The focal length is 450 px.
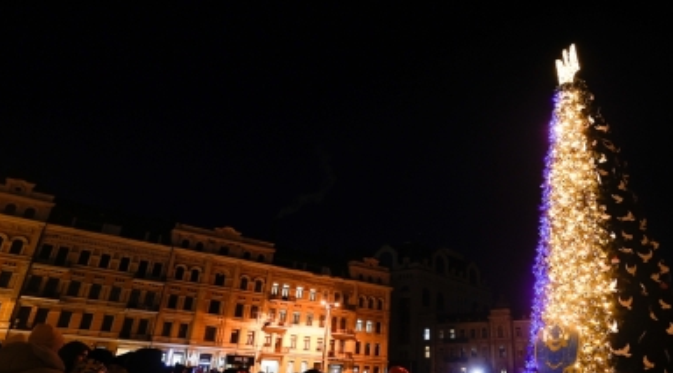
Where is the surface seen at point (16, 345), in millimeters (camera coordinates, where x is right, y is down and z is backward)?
(-2658, 1347, -3923)

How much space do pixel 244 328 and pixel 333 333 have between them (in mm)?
9951

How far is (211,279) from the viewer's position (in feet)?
147

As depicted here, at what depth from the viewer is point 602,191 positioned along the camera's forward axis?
13.3m

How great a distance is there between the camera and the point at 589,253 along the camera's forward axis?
41.7ft

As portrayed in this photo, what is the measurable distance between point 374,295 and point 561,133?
137 feet

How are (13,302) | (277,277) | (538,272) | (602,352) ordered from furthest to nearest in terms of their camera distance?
(277,277), (13,302), (538,272), (602,352)

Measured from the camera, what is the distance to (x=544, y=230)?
47.9 feet

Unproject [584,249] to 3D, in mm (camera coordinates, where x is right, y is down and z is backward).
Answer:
(7460, 1903, -12861)

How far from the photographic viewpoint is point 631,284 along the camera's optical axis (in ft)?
38.6

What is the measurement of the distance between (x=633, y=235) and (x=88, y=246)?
42277 mm

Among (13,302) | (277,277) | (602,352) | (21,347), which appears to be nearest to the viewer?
(21,347)

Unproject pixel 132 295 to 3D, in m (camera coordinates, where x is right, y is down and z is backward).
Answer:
(-18.13, 9.87, -41.49)

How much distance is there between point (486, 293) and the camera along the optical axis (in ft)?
217

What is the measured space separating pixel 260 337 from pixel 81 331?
49.6ft

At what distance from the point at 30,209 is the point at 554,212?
42282 mm

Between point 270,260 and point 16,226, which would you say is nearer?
point 16,226

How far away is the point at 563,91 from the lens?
1579 cm

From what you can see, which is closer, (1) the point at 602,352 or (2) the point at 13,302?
(1) the point at 602,352

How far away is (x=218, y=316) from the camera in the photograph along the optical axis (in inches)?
1715

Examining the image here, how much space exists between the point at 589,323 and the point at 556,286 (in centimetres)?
169

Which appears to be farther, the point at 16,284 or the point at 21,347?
the point at 16,284

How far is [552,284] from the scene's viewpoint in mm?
13715
